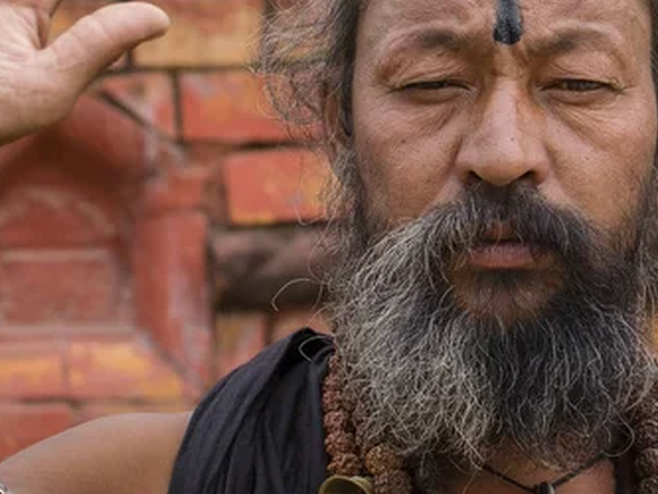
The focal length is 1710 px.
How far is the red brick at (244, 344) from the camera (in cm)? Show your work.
Edges: (223, 313), (223, 376)
Actual size ≈ 12.7 cm
Apparent size = 376 - 313 = 63 px
Distance = focal length * actual size / apparent size = 1710 * 12.7 / 63 = 344.7 cm
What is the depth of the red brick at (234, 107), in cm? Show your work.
Edges: (181, 131), (289, 131)
Actual size ≈ 21.6 cm
Apparent size = 289 - 181 = 108 px
Distance = focal length * actual size / apparent size = 1710 * 21.6 / 108 = 342.0 cm
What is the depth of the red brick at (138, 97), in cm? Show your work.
Edges: (100, 81), (177, 134)
Actual size ≈ 18.8 cm
Apparent size = sqrt((177 - 100)^2 + (134 - 81)^2) = 93 px
Distance = focal length * actual size / apparent size = 1710 * 18.8 / 93 = 345.7 cm
